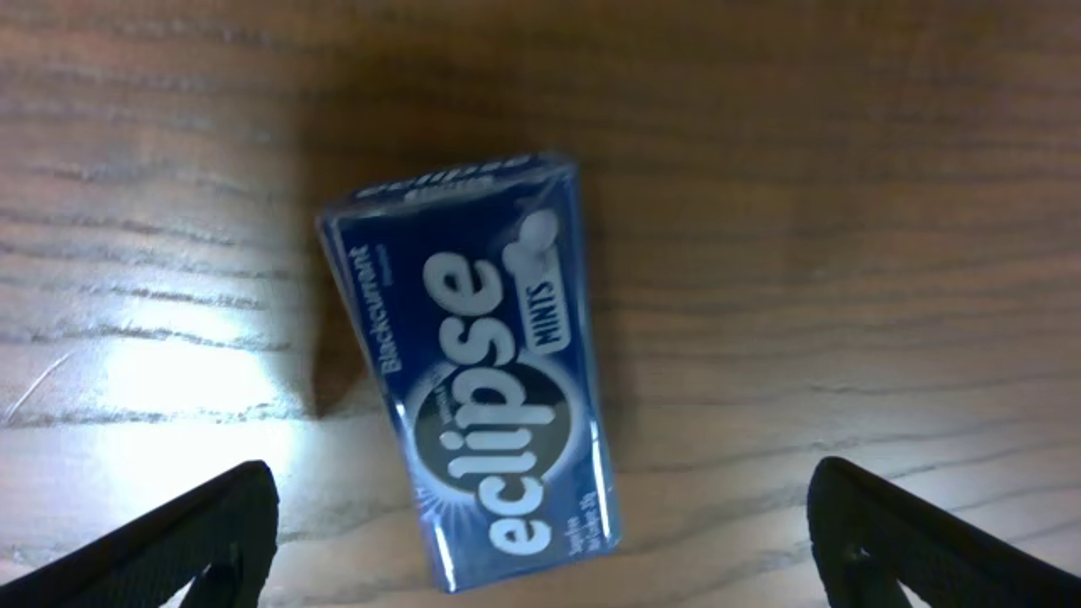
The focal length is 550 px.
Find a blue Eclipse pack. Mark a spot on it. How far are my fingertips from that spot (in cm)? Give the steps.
Where the fingertips would meet: pixel (534, 503), depth ≈ 9.5 cm
Blue Eclipse pack: pixel (451, 244), depth ≈ 8.0 cm
Ahead = object depth - fingertip depth = 8.0 - 9.5 = -1.5 cm
Right of the fingertips ≈ -1.2 cm
Down from the fingertips ≈ -4.3 cm
Total distance = √(ahead² + right² + down²) = √((-1.5)² + (-1.2)² + (-4.3)²) = 4.7 cm
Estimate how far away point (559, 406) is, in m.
0.093
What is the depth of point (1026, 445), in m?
0.151
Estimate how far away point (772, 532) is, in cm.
14.6
